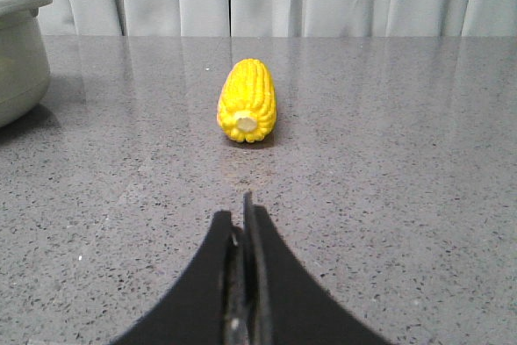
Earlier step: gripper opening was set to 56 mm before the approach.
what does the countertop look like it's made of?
It looks like speckled grey stone, maybe granite or a similar composite.

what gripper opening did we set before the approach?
56 mm

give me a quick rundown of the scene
A speckled grey countertop fills most of the view, with a yellow ear of corn lying toward the back. Part of a rounded, pale grey-beige object shows at the left edge, and there's white tile along the back. The dark gripper points in from the bottom.

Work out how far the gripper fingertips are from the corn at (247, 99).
Distance is 24.7 cm.

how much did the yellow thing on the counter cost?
Can't tell from the photo.

